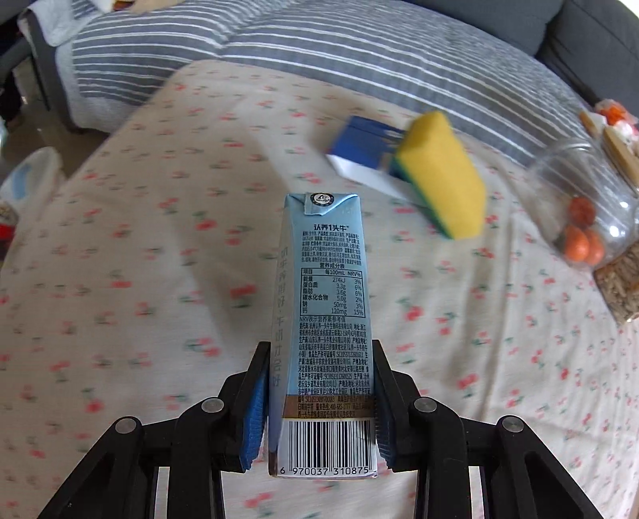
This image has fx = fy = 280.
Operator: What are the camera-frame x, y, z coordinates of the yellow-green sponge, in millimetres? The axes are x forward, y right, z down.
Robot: [175, 82, -62]
